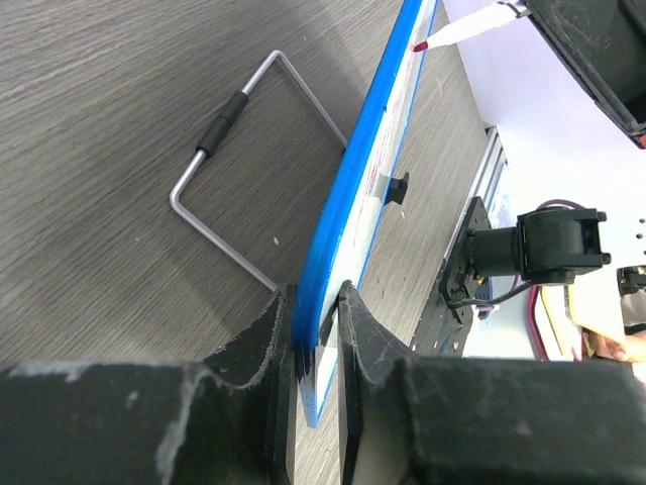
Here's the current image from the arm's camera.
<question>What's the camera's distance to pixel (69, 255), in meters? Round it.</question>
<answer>It's about 0.17 meters away.</answer>
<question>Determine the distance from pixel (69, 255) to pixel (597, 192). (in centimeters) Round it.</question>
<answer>Close to 80 centimeters.</answer>
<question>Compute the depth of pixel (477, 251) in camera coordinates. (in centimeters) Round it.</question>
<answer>I'd say 50 centimeters.</answer>
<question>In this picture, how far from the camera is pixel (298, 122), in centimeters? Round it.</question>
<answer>It's roughly 30 centimeters from the lens.</answer>
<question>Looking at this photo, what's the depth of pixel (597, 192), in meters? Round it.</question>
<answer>Roughly 0.70 meters.</answer>
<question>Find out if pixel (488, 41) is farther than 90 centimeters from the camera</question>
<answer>No</answer>
